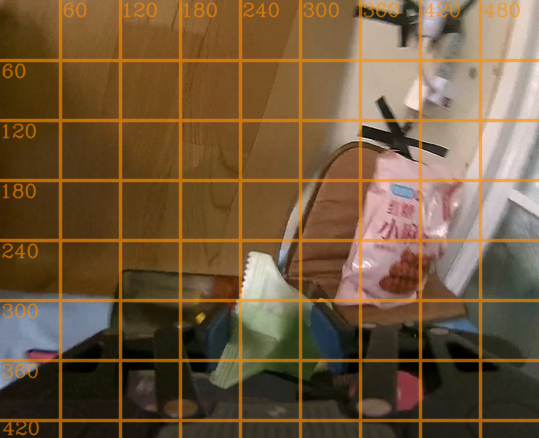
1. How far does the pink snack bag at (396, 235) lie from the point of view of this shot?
The pink snack bag at (396, 235) sits about 42.7 cm away.
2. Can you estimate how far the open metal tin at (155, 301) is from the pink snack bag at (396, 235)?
approx 31.9 cm
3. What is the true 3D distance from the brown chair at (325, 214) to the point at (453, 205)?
Looks like 24.0 cm.
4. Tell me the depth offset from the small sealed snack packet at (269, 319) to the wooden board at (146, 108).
The wooden board at (146, 108) sits 16.6 cm further back.
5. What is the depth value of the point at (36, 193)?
30.0 cm, roughly.
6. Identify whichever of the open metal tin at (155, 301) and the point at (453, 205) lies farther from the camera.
The point at (453, 205) lies farther out.
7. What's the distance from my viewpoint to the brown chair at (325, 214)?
Looks like 47.6 cm.
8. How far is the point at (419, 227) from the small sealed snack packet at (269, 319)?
Close to 35.7 cm.
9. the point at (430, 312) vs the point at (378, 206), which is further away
The point at (430, 312) is further away.
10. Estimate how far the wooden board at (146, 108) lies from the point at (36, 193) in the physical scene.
15.9 cm or so.
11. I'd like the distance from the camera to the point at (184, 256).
I'd say 43.6 cm.
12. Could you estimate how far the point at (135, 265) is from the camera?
It's about 40.3 cm away.
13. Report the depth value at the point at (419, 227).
43.1 cm from the camera.
